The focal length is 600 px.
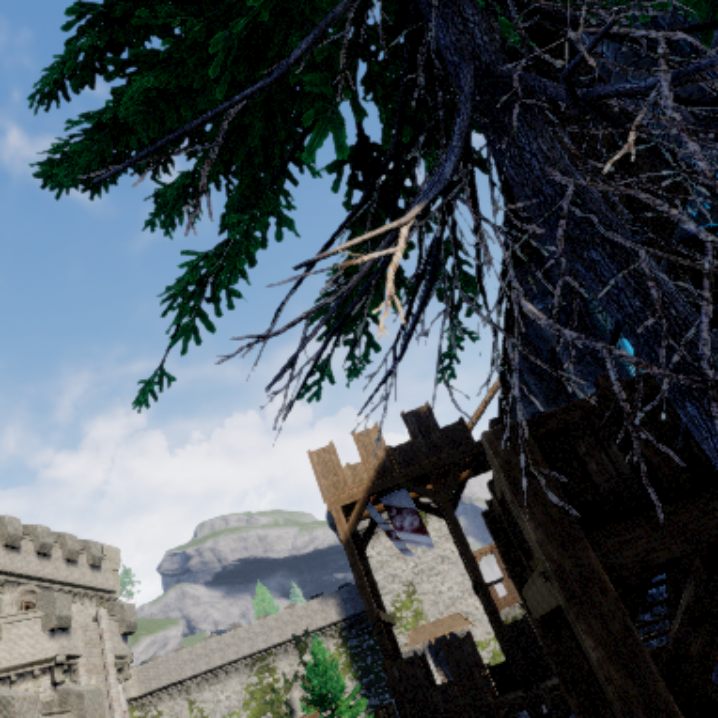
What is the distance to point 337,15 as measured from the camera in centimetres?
248

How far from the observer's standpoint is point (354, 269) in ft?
13.2

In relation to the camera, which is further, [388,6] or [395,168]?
[388,6]

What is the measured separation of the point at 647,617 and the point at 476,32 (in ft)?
41.6

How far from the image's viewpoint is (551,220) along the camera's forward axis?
8.92 ft

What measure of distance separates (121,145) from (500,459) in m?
3.57

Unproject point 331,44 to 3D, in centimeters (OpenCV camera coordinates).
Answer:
(-16, -171, 336)

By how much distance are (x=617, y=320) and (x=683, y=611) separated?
2.80m

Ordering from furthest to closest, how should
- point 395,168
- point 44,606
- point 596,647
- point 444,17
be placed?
1. point 44,606
2. point 596,647
3. point 395,168
4. point 444,17

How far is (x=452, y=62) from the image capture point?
299cm

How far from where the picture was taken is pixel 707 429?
2345mm

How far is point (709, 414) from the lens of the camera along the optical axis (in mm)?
2334

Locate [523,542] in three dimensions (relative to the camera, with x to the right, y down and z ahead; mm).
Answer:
(1722, 1960, 6468)

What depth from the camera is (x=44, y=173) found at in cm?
382

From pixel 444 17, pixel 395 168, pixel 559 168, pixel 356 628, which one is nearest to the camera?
pixel 559 168

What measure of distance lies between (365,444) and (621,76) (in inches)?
708

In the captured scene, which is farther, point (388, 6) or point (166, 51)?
point (388, 6)

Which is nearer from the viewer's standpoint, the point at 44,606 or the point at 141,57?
the point at 141,57

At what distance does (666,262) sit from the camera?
7.49 m

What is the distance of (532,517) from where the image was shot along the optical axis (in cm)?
461

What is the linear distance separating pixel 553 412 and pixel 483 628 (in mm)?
51051

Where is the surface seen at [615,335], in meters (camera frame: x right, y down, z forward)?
(1.05, -0.09, 2.58)

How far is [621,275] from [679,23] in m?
5.21
